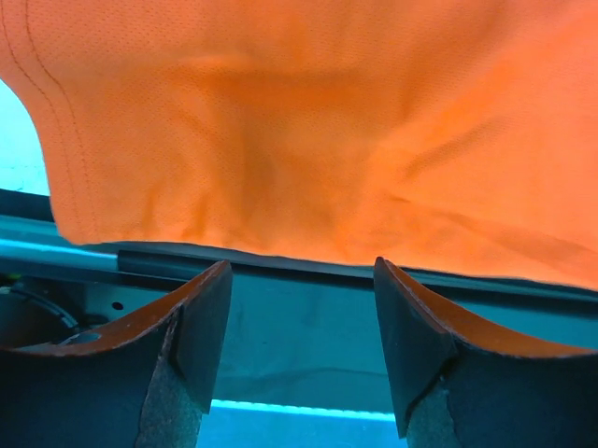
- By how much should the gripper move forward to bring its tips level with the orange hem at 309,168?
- Estimated 4.2 cm.
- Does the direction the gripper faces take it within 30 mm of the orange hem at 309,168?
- Yes.
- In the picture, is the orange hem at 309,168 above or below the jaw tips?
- The orange hem at 309,168 appears above the jaw tips in the picture.
